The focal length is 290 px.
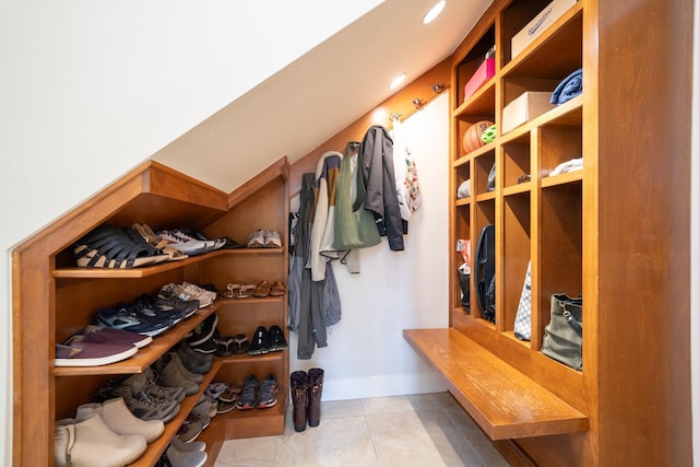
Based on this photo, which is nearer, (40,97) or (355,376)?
(40,97)

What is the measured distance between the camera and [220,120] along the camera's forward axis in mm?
916

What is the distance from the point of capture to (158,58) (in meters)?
0.79

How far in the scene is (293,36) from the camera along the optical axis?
837mm

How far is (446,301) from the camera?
2215mm

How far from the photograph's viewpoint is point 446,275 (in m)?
2.22

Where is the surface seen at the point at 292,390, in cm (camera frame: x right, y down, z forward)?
(-36, 99, 183)

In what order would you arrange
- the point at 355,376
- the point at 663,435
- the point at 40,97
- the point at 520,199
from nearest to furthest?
the point at 40,97, the point at 663,435, the point at 520,199, the point at 355,376

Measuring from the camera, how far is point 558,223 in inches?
51.1

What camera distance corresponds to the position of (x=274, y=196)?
2066 millimetres

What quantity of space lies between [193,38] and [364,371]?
215 centimetres

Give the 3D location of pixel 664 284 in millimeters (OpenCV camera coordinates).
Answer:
(1112, 181, 1026)

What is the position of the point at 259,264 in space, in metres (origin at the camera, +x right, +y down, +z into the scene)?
(-0.64, 0.22, 2.07)

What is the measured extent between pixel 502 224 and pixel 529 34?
88 centimetres

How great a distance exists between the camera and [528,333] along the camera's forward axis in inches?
53.3

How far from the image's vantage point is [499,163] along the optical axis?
1531mm

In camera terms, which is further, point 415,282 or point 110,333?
point 415,282

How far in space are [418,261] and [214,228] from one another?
1.51 meters

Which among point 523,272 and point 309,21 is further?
point 523,272

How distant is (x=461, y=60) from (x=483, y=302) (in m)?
1.61

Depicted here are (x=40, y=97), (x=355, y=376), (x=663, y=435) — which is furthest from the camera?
(x=355, y=376)

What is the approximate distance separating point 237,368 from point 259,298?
58 centimetres

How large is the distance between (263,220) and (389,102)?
1.25 m
